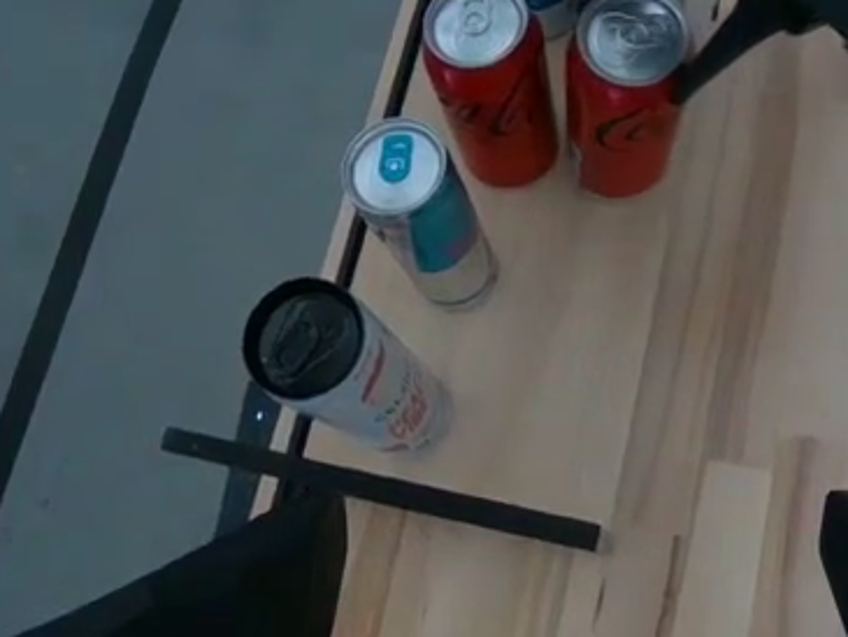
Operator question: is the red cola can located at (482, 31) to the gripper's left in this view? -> Yes.
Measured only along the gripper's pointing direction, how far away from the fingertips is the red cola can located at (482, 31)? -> 12.8 inches.
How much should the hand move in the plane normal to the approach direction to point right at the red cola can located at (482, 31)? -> 1.6 inches to the left; 4.0 inches up.
